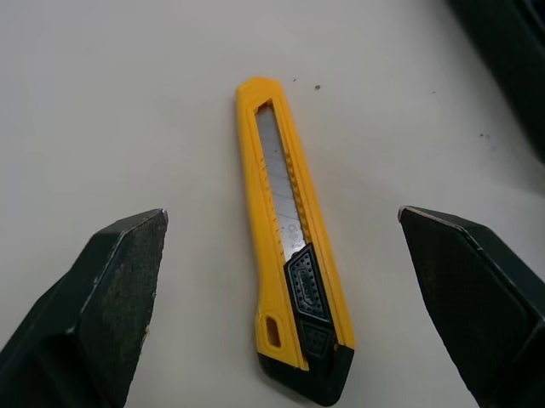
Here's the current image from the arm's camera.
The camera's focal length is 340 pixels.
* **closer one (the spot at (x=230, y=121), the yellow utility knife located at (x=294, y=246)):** The yellow utility knife located at (x=294, y=246).
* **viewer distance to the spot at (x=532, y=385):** 57 mm.
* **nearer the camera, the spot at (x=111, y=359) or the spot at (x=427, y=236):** The spot at (x=111, y=359).
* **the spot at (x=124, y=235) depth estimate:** 71 mm.
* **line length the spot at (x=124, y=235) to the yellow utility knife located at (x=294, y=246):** 80 mm.
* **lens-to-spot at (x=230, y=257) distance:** 142 mm.
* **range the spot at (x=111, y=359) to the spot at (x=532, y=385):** 76 mm.
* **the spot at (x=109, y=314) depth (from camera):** 64 mm.
